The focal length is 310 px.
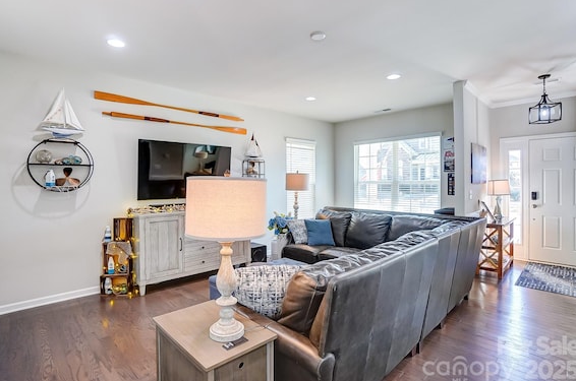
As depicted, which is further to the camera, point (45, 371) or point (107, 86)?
point (107, 86)

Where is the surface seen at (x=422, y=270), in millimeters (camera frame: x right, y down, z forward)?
(911, 543, 2156)

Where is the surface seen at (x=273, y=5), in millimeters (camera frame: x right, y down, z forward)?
(-114, -1391, 2274)

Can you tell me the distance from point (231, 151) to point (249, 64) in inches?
71.9

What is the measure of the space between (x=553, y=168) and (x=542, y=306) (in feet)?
8.77

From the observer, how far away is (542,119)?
13.6 ft

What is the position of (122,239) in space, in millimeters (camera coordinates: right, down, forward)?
(-2013, 590, 3703)

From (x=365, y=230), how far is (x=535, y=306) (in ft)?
6.24

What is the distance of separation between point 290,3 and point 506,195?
479 centimetres

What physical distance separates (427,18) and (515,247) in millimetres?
4626

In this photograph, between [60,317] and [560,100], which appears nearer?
[60,317]

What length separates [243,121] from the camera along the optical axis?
5.24 meters

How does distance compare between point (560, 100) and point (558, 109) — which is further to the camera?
point (560, 100)

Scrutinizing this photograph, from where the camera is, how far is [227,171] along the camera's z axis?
192 inches

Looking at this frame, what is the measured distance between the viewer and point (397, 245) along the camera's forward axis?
83.2 inches

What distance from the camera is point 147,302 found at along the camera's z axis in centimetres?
345

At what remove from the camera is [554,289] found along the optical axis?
393 centimetres

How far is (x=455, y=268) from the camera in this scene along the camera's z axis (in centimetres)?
288

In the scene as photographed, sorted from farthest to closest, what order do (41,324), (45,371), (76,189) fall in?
(76,189) > (41,324) > (45,371)

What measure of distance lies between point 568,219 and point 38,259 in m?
7.18

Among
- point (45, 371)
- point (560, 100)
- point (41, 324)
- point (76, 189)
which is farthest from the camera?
point (560, 100)

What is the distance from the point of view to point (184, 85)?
13.7 feet

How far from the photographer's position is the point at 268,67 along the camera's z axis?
356 cm
